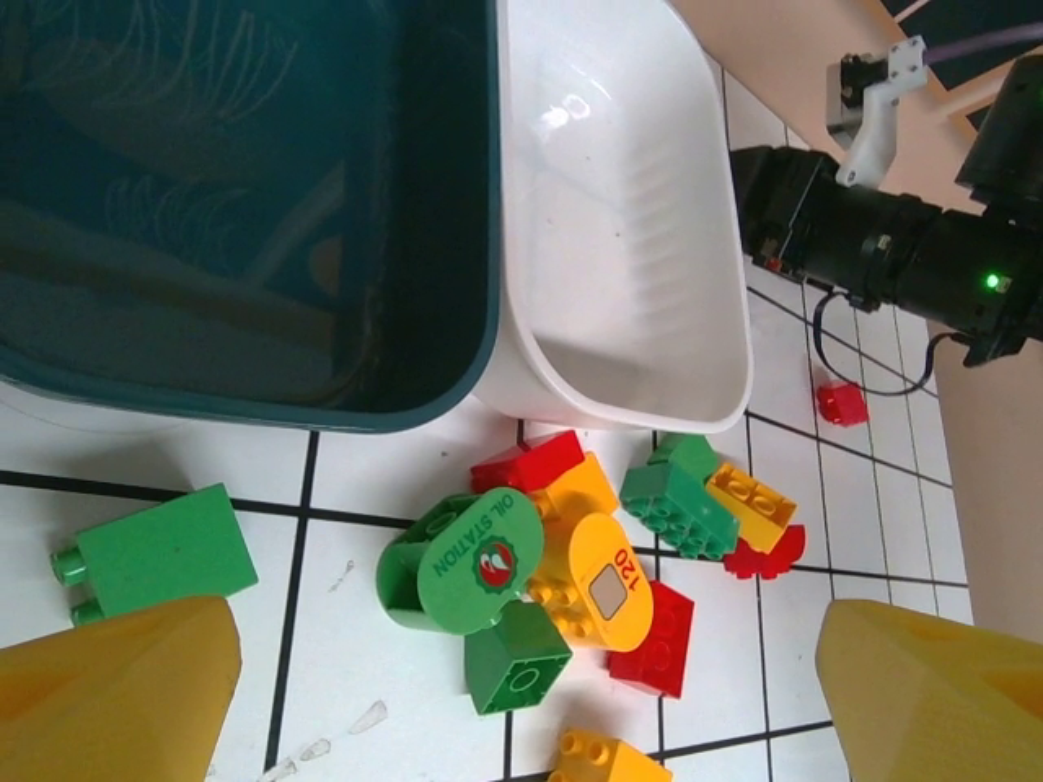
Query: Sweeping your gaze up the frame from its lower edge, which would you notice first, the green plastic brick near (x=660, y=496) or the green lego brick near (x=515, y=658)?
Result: the green lego brick
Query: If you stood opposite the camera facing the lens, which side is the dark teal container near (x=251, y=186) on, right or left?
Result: right
